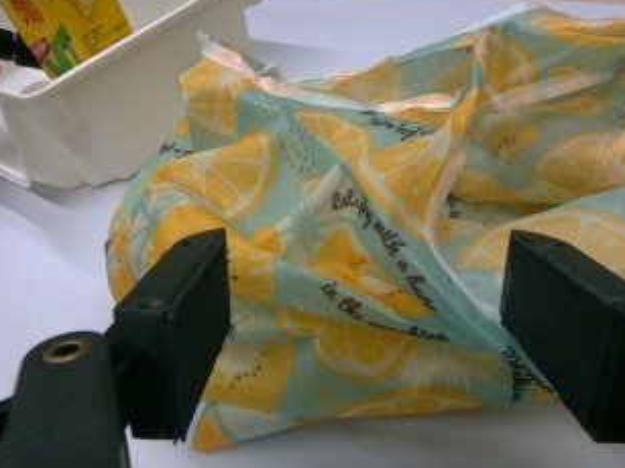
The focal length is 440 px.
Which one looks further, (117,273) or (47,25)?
(47,25)

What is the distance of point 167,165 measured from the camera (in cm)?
16.3

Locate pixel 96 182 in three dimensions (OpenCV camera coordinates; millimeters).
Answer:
(-143, -35, 297)

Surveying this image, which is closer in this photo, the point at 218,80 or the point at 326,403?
the point at 326,403

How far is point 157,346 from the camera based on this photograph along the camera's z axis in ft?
0.223

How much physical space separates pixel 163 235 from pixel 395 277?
7.6cm

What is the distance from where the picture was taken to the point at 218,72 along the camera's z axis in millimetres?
177

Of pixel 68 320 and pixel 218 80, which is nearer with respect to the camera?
pixel 218 80

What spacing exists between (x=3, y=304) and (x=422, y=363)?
0.231m

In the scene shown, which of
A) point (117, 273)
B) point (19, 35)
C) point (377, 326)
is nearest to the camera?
point (377, 326)

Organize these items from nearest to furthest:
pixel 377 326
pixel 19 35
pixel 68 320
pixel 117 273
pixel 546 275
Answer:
pixel 546 275
pixel 377 326
pixel 117 273
pixel 68 320
pixel 19 35

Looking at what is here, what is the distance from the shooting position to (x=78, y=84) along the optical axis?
246 millimetres

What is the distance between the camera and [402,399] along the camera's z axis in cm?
14.0

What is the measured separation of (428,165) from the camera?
13.5 cm

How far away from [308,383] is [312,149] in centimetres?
8.3

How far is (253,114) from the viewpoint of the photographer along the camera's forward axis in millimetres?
171

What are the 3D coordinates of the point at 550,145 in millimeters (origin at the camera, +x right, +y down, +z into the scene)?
(96, -36, 175)

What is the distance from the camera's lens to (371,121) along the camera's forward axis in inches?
6.44

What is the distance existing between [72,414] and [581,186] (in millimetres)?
183

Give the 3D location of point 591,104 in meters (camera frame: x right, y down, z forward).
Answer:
(0.110, -0.051, 0.168)

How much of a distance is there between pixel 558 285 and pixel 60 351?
0.082m

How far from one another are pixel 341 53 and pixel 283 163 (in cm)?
24.4

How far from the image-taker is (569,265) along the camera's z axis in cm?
7.8
